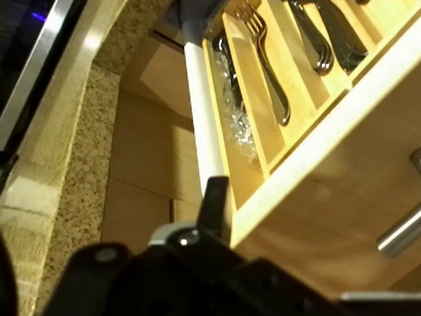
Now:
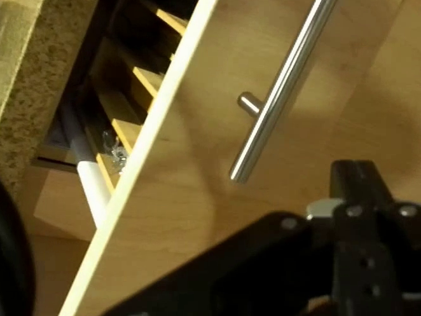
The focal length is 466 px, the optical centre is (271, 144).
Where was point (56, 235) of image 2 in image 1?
[152, 99]
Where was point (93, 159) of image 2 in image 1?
[199, 43]
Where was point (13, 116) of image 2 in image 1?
out of view
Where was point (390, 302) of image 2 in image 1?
on the gripper
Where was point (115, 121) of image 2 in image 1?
[223, 15]
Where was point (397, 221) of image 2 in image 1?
on the gripper
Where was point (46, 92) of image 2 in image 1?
out of view
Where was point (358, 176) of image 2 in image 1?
on the gripper
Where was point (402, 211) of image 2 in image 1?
on the gripper
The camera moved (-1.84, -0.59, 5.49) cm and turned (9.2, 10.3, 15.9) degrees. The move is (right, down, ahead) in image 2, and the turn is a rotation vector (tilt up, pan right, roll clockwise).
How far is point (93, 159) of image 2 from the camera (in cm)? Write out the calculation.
Same point in image 1: (199, 43)
Lens distortion: small
Corrected for the turn = (199, 43) rotated by (-9.2, -10.3, -15.9) degrees = (97, 152)
Parallax in y = 152 - 159 = -7 px, too small to triangulate
Depth ≈ 48.2 cm
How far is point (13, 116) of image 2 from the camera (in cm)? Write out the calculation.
Same point in image 1: out of view, so can't triangulate
Depth ≈ 42.5 cm
